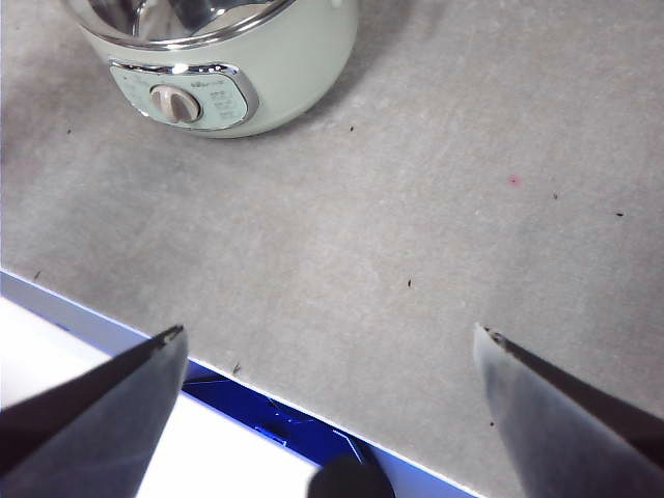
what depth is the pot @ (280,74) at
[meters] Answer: That's 0.383 m.
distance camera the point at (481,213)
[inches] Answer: It's about 16.2 in away.
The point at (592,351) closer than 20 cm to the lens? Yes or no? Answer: no
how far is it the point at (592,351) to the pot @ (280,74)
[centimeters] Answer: 33.0 cm
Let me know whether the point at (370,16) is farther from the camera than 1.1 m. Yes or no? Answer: no
